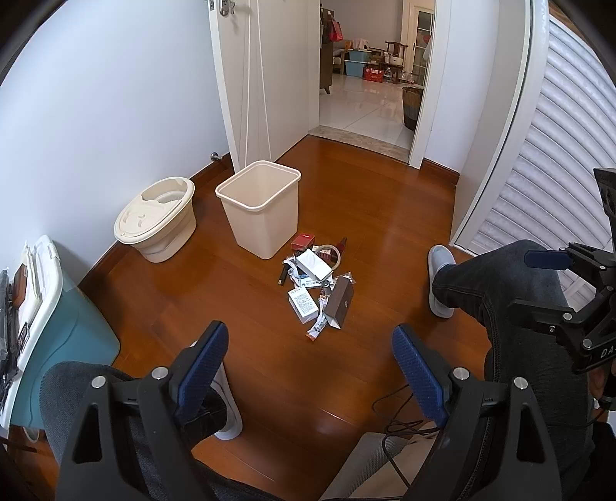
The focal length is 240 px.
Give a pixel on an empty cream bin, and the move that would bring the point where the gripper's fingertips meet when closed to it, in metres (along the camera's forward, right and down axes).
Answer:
[260, 208], offset (0.508, -0.128, -0.180)

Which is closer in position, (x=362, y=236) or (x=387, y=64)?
(x=362, y=236)

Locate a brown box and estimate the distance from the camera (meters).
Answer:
(341, 303), 0.656 meters

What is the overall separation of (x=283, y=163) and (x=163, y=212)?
76.4 cm

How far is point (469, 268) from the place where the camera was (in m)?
0.407

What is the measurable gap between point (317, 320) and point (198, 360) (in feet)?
2.018

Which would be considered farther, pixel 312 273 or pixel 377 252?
pixel 377 252

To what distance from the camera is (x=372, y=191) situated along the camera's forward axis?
3.624 ft

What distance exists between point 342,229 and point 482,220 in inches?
22.68

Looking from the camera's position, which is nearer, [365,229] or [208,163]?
[365,229]

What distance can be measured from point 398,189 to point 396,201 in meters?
0.107

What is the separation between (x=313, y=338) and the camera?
64.7 cm

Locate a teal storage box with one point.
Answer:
[50, 320]

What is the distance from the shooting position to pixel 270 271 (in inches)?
32.35

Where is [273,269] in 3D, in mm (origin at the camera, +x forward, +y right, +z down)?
(824, -116, 30)

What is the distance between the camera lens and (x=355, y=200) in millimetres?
1056

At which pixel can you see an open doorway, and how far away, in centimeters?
[370,96], 244.4 centimeters

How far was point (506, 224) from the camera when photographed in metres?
0.670

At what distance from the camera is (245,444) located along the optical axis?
1.533 feet

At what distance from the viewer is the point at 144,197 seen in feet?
2.752

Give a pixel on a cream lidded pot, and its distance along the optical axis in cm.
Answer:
[158, 218], 71.7 cm

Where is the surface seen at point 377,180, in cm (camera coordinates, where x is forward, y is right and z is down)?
(116.8, 37.2, -42.8)
